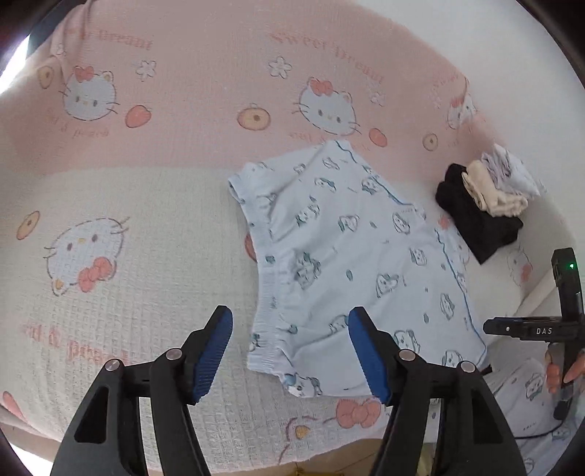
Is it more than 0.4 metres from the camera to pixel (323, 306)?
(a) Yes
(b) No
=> (b)
